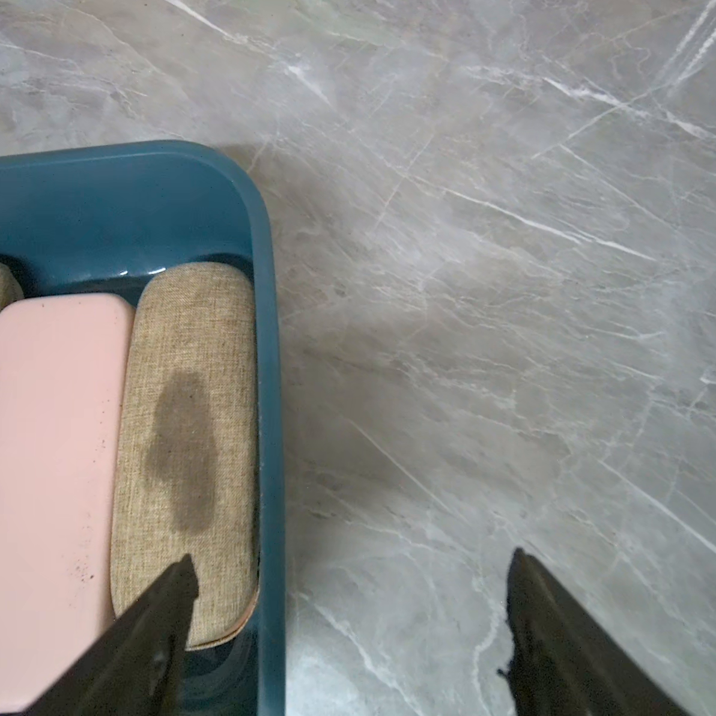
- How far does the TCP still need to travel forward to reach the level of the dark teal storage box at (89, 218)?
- 15 cm from the fingertips.
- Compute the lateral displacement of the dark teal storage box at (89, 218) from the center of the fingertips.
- From here, 13 cm to the left.
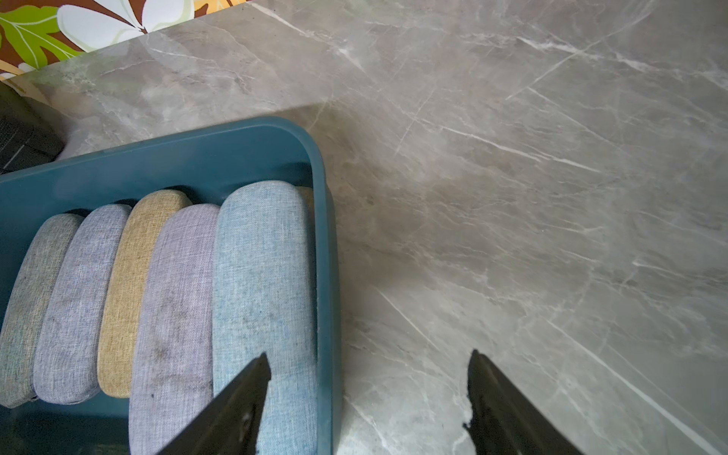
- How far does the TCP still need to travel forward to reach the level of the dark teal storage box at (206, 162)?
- 15 cm from the fingertips.
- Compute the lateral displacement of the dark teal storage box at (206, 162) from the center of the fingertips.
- From here, 13 cm to the left.
